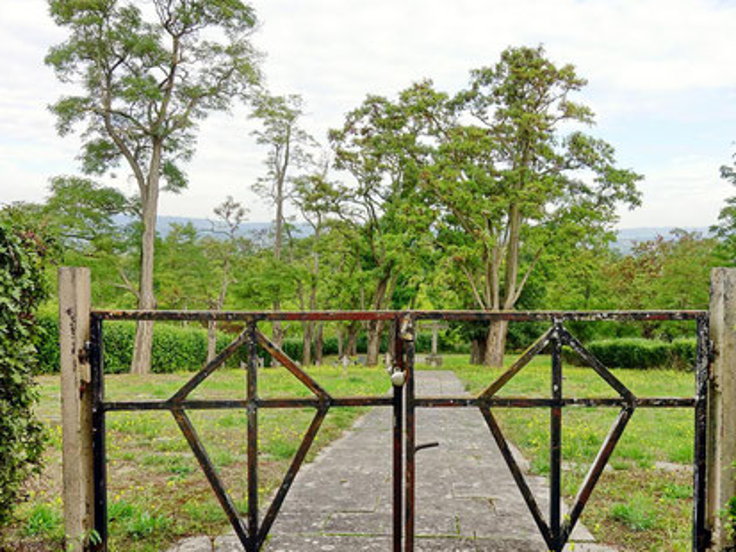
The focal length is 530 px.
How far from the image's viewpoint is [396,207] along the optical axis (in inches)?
873

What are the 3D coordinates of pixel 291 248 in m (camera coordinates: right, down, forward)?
(-4.05, -1.48, 29.52)

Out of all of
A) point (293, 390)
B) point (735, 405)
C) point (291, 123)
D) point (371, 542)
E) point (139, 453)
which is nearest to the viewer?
point (735, 405)

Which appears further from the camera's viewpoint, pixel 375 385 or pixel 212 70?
pixel 212 70

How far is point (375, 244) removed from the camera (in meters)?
25.2

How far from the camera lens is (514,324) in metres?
30.1

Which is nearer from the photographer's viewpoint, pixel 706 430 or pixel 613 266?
pixel 706 430

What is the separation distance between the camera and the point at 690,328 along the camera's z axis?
86.5 ft

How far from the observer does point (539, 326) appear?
30628mm

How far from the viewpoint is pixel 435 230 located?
19.2m

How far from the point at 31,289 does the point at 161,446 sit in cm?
388

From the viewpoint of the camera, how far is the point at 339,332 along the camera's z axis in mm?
30387

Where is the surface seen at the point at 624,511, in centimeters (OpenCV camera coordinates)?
(189, 174, 361)

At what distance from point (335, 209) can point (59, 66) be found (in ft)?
36.4

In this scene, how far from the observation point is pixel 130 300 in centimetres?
2630

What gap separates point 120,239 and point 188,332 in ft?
18.2

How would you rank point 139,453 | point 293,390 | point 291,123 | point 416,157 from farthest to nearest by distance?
point 291,123 > point 416,157 > point 293,390 > point 139,453

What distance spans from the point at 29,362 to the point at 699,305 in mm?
25965

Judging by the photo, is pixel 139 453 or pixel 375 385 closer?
pixel 139 453

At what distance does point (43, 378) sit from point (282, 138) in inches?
612

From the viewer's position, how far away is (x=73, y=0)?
55.2ft

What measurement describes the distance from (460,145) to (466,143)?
8.0 inches

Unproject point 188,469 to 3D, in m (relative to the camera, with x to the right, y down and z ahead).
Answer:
(-1.70, 1.86, 5.21)
